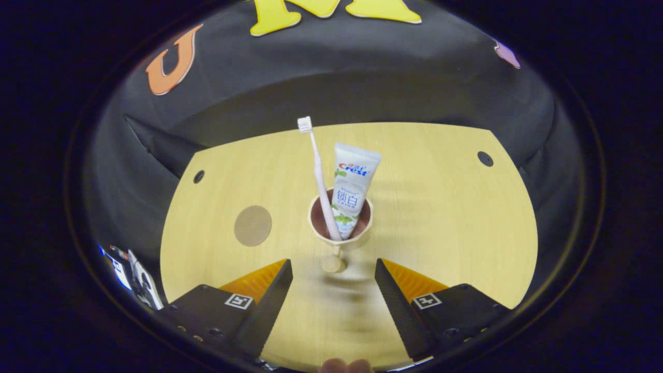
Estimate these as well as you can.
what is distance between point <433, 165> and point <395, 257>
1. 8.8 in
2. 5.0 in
1
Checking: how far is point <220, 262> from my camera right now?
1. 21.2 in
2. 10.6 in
2
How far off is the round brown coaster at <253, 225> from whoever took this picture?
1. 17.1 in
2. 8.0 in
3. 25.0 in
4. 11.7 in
4
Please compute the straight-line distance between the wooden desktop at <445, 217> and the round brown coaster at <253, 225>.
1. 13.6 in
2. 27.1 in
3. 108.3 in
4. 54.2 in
1
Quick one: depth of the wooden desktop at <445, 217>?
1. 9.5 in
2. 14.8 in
1
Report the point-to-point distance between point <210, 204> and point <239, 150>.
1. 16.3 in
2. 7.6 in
2
